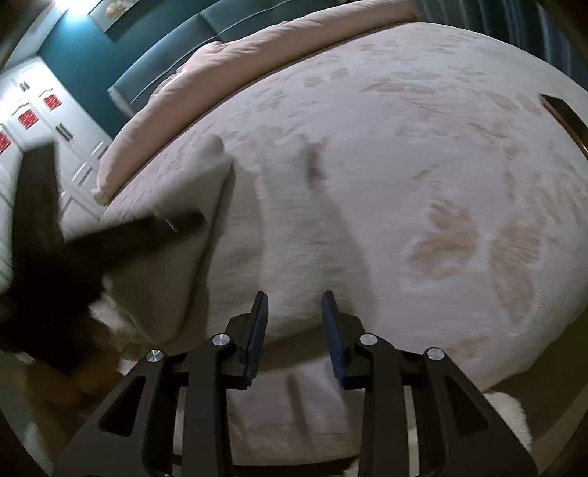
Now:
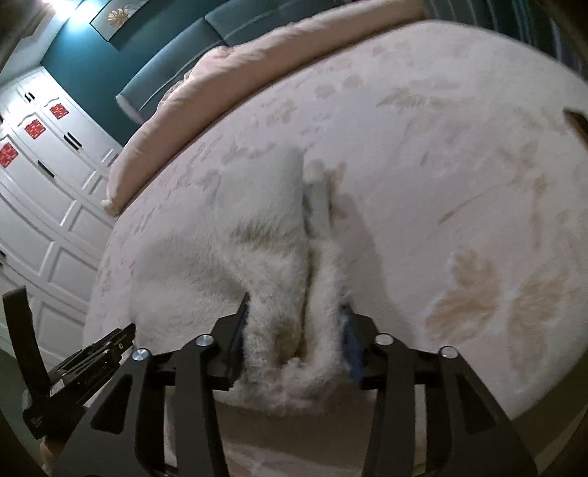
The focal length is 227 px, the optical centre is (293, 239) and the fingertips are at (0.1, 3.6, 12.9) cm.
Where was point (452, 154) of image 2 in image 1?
[428, 127]
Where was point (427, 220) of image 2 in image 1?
[403, 177]
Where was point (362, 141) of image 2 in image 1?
[345, 120]
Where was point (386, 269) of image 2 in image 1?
[364, 217]
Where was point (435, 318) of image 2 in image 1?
[415, 257]
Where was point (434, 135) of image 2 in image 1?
[412, 113]
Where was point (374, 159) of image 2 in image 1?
[355, 133]
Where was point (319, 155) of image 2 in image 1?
[304, 131]
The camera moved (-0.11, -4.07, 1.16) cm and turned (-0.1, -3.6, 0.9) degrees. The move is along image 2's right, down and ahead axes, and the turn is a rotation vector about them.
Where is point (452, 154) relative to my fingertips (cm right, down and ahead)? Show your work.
Match in image 1: (428, 127)
Lens distortion: too large to triangulate
Depth by eye ≈ 17.2 cm
Right of the camera ≈ 15.7 cm
Down from the camera ≈ -8.4 cm
From the fingertips = (right, down, depth) − fingertips = (15.7, -8.4, 17.2) − (0.1, 3.6, 12.9) = (15.6, -12.0, 4.3) cm
Between the fingers? no
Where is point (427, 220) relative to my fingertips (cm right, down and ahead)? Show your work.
Match in image 1: (403, 177)
Lens distortion: too large to triangulate
Depth by eye ≈ 15.8 cm
Right of the camera ≈ 10.6 cm
Down from the camera ≈ -1.5 cm
From the fingertips = (right, down, depth) − fingertips = (10.6, -1.5, 15.8) − (0.1, 3.6, 12.9) = (10.5, -5.1, 2.9) cm
Between the fingers? no
